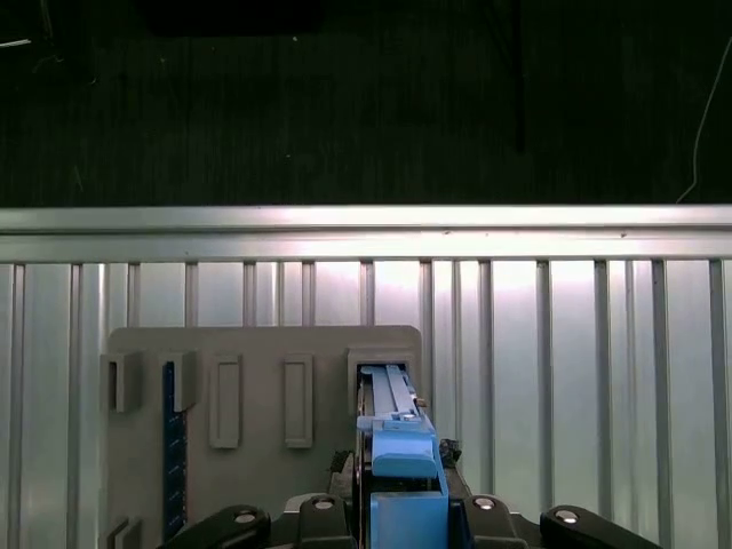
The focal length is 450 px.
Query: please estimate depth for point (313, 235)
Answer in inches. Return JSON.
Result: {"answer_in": 12.0}
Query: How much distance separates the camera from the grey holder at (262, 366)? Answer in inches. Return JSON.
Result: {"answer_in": 11.5}
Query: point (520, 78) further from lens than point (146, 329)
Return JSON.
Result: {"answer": true}
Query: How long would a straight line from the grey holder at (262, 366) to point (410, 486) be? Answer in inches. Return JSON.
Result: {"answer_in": 7.1}
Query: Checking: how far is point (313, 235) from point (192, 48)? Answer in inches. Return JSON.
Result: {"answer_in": 42.0}
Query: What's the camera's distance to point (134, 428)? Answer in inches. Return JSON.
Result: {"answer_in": 11.5}
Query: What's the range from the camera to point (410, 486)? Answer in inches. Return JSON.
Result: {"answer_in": 5.1}
